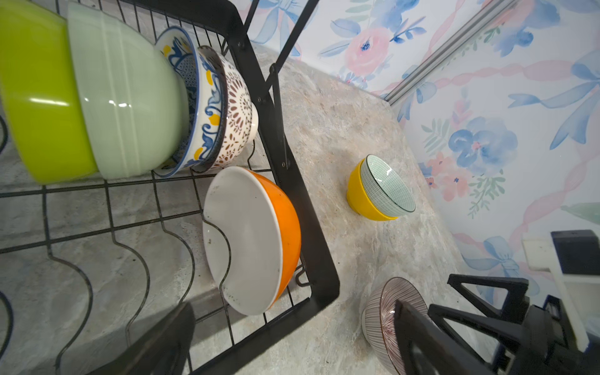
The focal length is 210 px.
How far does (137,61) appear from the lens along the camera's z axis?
134mm

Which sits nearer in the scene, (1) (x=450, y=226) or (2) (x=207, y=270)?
(2) (x=207, y=270)

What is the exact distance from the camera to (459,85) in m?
0.588

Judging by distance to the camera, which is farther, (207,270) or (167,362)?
(207,270)

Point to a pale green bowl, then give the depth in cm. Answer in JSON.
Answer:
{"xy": [130, 104], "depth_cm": 13.0}

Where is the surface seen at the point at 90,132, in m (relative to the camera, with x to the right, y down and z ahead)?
(-0.122, -0.032, 0.124)

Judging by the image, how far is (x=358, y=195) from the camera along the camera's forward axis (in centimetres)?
33.9

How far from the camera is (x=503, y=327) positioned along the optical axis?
19.6cm

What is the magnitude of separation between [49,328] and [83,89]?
0.508 feet

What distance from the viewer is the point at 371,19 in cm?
47.3

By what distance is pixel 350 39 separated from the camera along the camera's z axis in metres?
0.499

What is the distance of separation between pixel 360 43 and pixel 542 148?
47.1cm

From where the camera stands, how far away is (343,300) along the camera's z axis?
11.48 inches

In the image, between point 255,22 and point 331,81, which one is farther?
point 331,81

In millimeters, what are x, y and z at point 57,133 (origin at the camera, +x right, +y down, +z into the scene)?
(-134, -30, 118)

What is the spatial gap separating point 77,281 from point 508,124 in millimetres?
807

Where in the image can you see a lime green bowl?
[42, 107]

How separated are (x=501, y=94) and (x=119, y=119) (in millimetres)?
761

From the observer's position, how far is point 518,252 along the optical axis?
1.651ft

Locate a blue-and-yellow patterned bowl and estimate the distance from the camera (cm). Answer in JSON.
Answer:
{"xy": [208, 107], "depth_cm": 16.1}
